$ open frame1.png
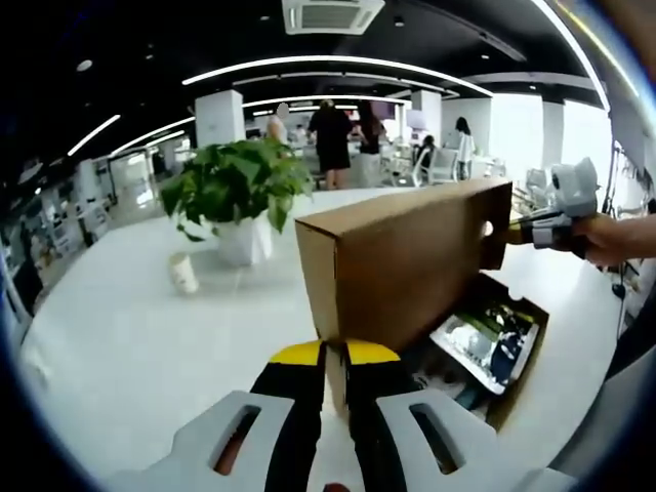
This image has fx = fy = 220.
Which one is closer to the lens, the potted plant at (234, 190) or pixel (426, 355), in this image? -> Pixel (426, 355).
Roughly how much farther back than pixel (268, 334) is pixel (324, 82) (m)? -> 4.33 meters.
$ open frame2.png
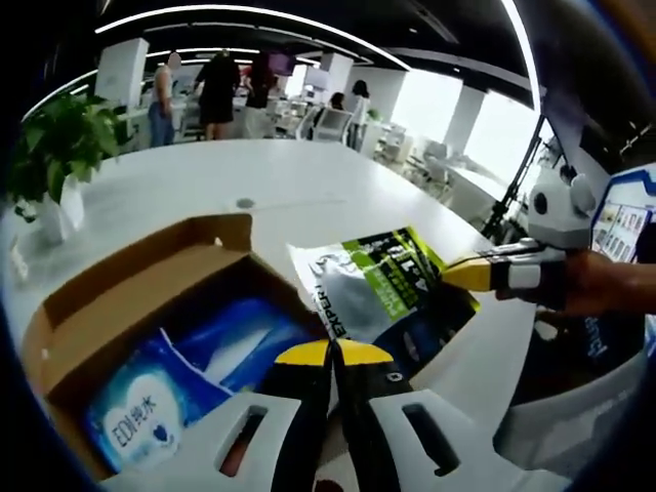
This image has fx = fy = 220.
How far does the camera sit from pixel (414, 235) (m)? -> 0.22 meters.
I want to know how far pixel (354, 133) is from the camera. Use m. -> 3.27 meters.
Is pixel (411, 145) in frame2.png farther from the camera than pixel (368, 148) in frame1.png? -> Yes.
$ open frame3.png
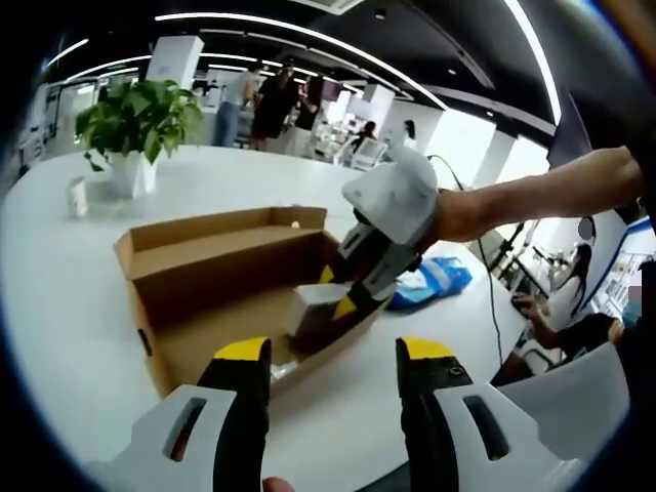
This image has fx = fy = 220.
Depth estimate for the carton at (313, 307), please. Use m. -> 0.22 meters.
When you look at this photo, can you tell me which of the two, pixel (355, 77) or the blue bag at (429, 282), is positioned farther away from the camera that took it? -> Pixel (355, 77).
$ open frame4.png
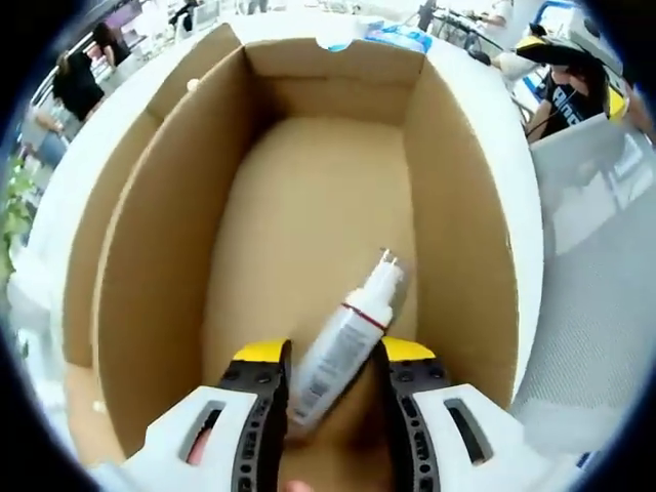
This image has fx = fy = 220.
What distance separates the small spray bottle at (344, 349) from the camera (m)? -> 0.09 meters.
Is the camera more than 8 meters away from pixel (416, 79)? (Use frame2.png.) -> No.
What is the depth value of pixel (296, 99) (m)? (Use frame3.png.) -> 2.28 meters.
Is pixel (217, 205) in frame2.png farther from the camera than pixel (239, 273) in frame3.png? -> Yes.
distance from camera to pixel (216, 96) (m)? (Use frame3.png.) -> 3.70 meters.
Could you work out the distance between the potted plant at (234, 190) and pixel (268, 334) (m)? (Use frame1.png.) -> 0.27 meters.
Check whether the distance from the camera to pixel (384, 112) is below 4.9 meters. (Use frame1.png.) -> Yes.
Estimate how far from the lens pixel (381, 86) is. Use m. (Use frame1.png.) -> 4.94 meters.
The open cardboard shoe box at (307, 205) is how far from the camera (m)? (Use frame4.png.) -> 0.15 meters.
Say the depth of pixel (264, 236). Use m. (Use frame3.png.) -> 0.31 meters.
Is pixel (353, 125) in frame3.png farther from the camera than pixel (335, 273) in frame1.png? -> Yes.
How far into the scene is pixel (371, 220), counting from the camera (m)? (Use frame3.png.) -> 0.18 meters.
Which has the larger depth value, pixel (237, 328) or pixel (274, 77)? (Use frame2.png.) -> Pixel (274, 77).
